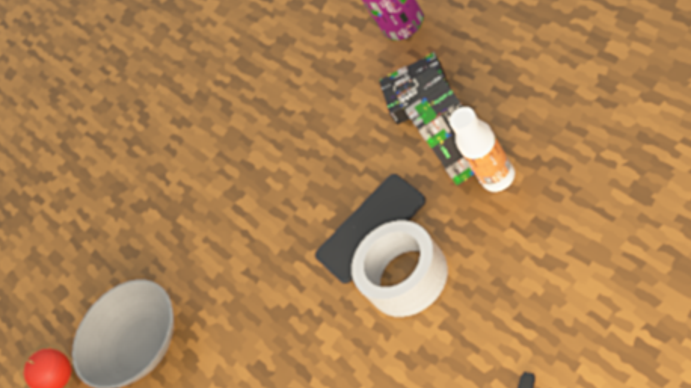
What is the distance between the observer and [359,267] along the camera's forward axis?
123.1cm

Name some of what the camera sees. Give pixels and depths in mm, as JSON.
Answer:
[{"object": "phone", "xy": [367, 219], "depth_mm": 1317}]

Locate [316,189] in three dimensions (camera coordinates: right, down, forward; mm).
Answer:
(-40, -6, 1398)

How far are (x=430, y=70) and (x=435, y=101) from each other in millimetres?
51

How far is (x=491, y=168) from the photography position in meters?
1.22

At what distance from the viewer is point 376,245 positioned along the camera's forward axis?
1246 mm

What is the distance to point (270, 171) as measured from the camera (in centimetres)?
145.5

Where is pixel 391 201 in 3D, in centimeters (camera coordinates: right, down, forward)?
(6.0, 1.0, 131.5)

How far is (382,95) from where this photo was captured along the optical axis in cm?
143.4

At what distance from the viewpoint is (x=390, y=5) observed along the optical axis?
1416mm

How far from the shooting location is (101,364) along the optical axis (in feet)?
4.55

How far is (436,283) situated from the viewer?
3.954 ft

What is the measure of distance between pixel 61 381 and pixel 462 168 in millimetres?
612

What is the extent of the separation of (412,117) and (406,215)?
0.476 feet

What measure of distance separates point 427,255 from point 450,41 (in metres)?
0.38
